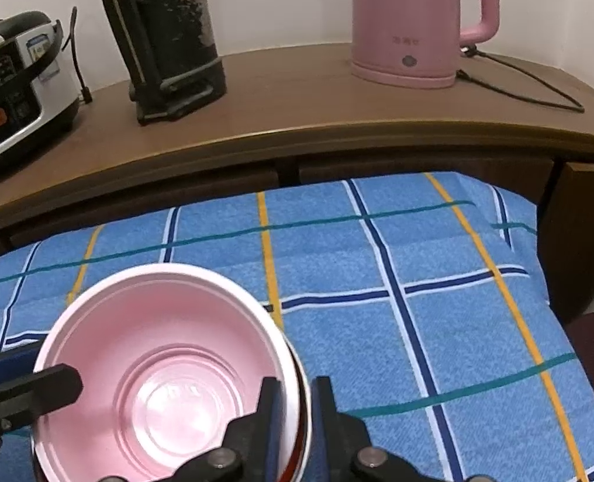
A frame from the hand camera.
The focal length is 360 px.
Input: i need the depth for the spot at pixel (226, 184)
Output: about 13.6 inches
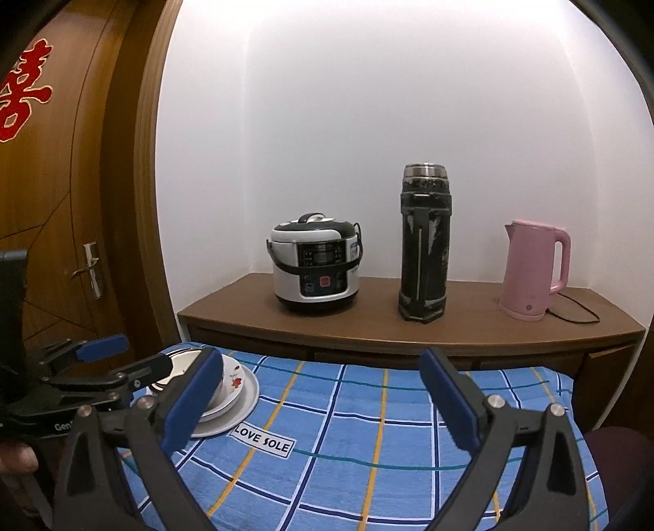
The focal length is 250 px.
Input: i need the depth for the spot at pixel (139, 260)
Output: about 18.6 inches
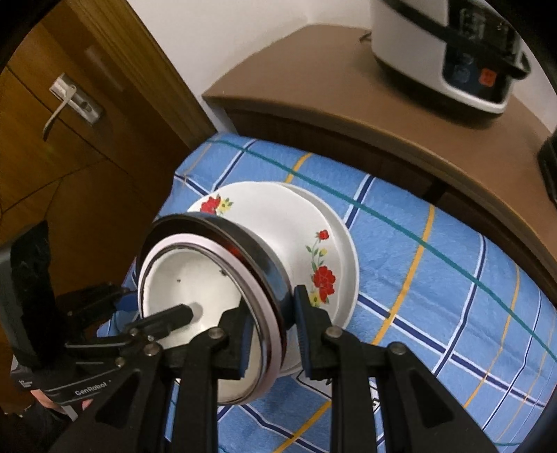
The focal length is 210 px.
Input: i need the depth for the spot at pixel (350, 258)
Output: about 7.2 inches
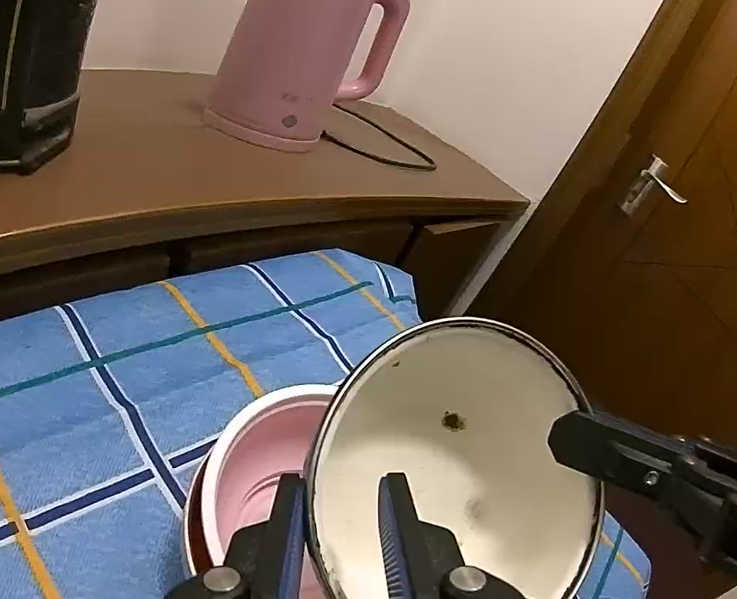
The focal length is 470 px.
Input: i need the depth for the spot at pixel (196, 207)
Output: about 13.2 inches
